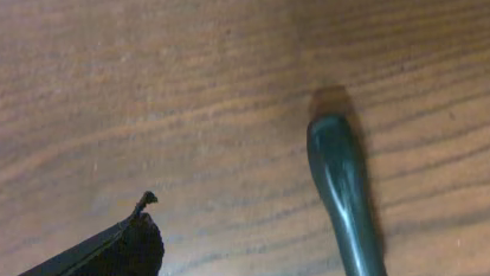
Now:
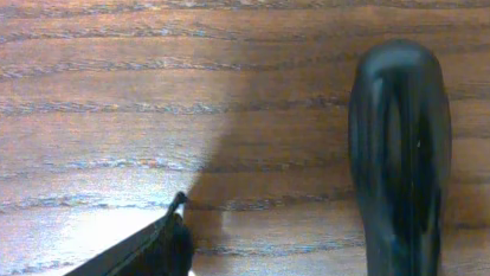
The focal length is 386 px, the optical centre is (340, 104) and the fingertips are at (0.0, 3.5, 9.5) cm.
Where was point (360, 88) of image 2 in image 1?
[310, 141]
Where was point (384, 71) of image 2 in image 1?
[320, 130]
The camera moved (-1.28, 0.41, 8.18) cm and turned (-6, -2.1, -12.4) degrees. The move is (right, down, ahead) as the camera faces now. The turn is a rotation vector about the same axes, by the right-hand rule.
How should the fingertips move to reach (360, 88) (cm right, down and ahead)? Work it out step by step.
In image 1: (310, 141)
Lens distortion: small
Without the rotation = (310, 141) rotated by (6, 2.1, 12.4) degrees = (321, 95)
Shift in x = 321 − 360 = -39 px
Pixels from centre = 321 − 340 = -19 px
Depth = (focal length × move right − pixels from centre × move ahead) ÷ shift = (386 × (-1.28) − (-19) × 8.18) ÷ (-39) = (-494.08 − (-155.42)) ÷ (-39) = -338.66 ÷ (-39) = 8.7 cm
Right of the camera = (x − centre x) × depth ÷ focal length = (360 − 340) × 8.7 ÷ 386 = 0.5 cm
Down from the camera = (y − centre y) × depth ÷ focal length = (88 − 104) × 8.7 ÷ 386 = -0.4 cm
Offset = (right, down, depth) − fingertips = (0.5, -0.4, 8.7) − (0.0, 3.5, 9.5) = (0.5, -3.9, -0.8) cm
Between the fingers? no
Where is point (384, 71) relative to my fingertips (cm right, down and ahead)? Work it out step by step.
In image 1: (320, 130)
Lens distortion: small
Without the rotation = (320, 130) rotated by (6, 2.1, 12.4) degrees = (333, 86)
Shift in x = 333 − 384 = -51 px
Pixels from centre = 333 − 340 = -7 px
Depth = (focal length × move right − pixels from centre × move ahead) ÷ shift = (386 × (-1.28) − (-7) × 8.18) ÷ (-51) = (-494.08 − (-57.26)) ÷ (-51) = -436.82 ÷ (-51) = 8.6 cm
Right of the camera = (x − centre x) × depth ÷ focal length = (384 − 340) × 8.6 ÷ 386 = 1.0 cm
Down from the camera = (y − centre y) × depth ÷ focal length = (71 − 104) × 8.6 ÷ 386 = -0.7 cm
Offset = (right, down, depth) − fingertips = (1.0, -0.7, 8.6) − (0.0, 3.5, 9.5) = (1.0, -4.2, -0.9) cm
Between the fingers? no
